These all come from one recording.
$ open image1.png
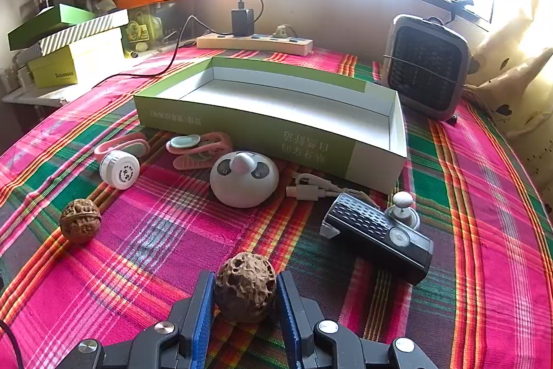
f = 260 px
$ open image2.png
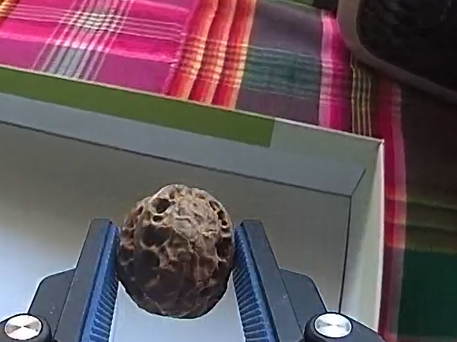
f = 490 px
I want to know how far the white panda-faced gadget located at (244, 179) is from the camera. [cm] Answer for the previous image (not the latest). Along the camera's viewing axis, the white panda-faced gadget located at (244, 179) is 16.0 centimeters out.
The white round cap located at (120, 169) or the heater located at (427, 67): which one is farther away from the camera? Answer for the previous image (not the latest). When the white round cap located at (120, 169) and the heater located at (427, 67) are compared by camera distance, the farther is the heater.
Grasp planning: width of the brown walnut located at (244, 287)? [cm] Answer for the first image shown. The brown walnut located at (244, 287) is roughly 2.7 centimeters across.
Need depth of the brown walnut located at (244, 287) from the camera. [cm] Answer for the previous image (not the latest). Measured from the camera, the brown walnut located at (244, 287) is 10.3 centimeters away.
